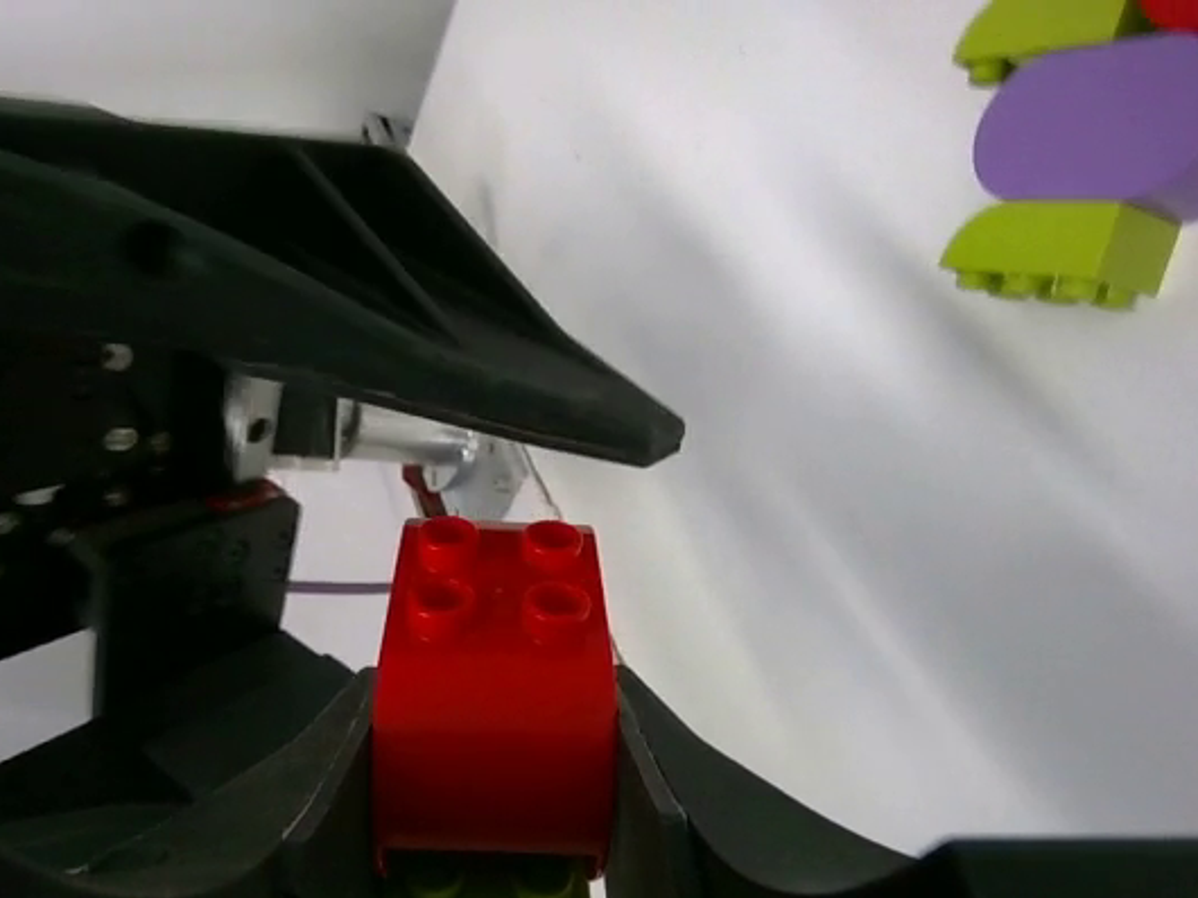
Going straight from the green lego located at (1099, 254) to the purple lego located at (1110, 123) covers 3 centimeters.
